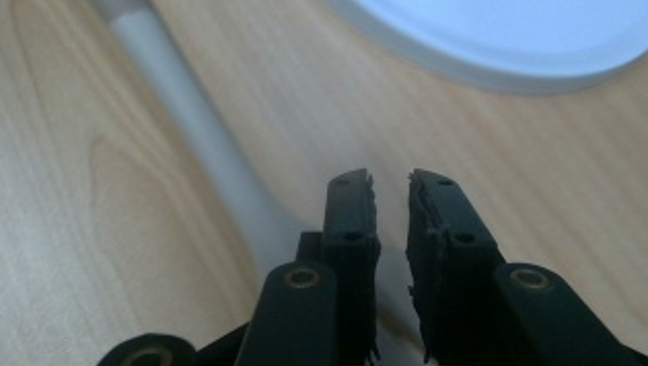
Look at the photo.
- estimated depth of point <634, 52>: 18.5 centimetres.
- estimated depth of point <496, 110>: 17.4 centimetres.
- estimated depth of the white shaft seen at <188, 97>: 15.0 centimetres.
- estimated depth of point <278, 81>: 15.9 centimetres.
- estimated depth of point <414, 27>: 16.7 centimetres.
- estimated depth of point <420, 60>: 17.2 centimetres.
